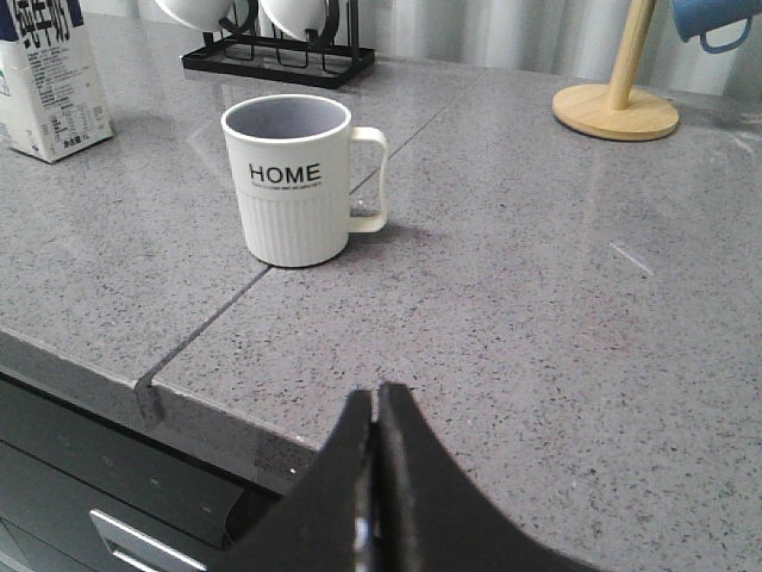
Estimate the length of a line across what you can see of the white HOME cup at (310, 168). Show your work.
Actual size ≈ 11.4 cm
Edges: (296, 95), (329, 258)
Apparent size = √((329 − 296)² + (258 − 95)²) = 166 px
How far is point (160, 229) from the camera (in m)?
0.449
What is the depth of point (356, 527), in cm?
6.9
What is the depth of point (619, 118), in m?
0.593
